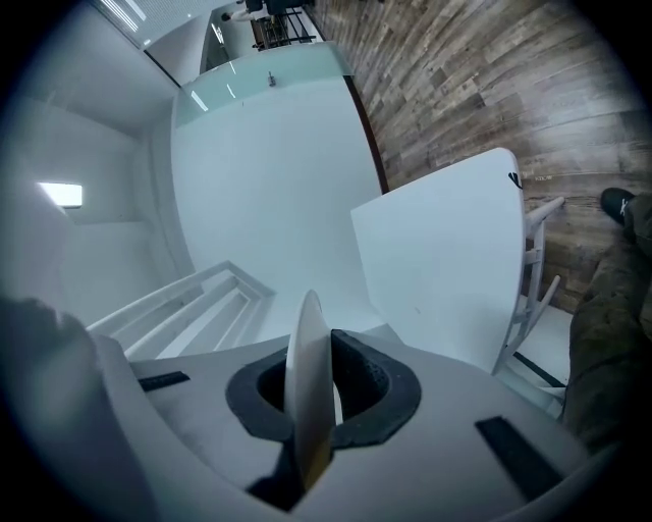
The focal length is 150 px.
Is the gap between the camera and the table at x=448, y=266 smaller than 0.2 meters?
no
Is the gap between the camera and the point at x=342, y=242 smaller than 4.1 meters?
yes
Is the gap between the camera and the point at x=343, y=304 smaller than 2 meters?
yes
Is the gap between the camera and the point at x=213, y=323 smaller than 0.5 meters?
no
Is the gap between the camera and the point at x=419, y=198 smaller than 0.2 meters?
no
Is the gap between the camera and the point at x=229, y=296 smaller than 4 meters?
yes
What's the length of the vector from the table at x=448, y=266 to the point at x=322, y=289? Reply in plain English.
Looks like 1.599 meters.
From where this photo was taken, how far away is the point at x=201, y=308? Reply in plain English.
The depth is 1.005 meters.
